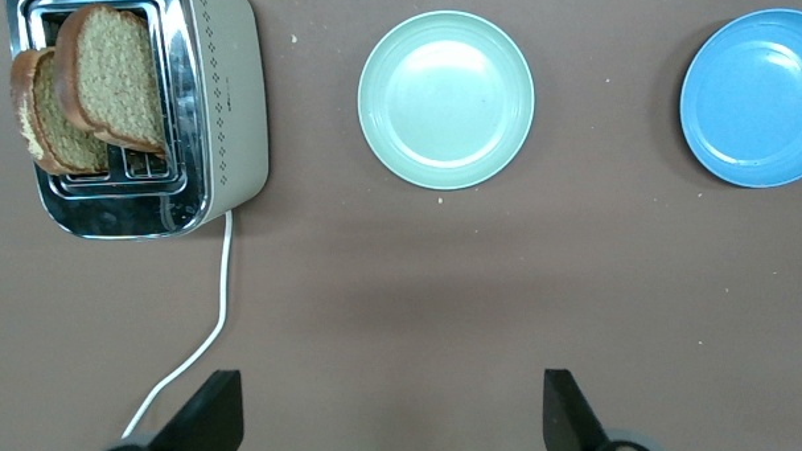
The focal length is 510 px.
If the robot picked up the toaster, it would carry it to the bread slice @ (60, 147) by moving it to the left in the frame.
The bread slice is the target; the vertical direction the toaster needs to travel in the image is down.
